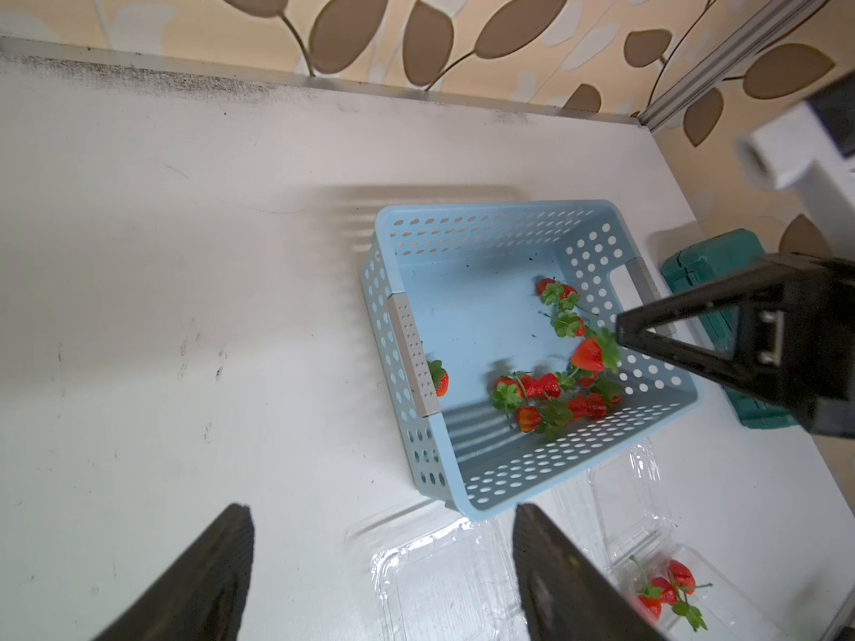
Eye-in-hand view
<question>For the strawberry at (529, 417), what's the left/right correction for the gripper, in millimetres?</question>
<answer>139 millimetres to the right.</answer>
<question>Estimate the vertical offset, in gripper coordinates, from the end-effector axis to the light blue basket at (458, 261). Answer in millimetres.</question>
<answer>36 millimetres down.</answer>
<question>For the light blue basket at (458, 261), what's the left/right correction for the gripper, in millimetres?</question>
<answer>80 millimetres to the right.</answer>
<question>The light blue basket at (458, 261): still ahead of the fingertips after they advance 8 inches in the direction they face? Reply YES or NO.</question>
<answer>YES.</answer>
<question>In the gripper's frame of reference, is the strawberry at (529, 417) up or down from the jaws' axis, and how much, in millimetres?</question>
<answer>145 millimetres down.</answer>
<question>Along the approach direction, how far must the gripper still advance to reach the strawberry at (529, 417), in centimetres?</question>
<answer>Approx. 20.1 centimetres.</answer>
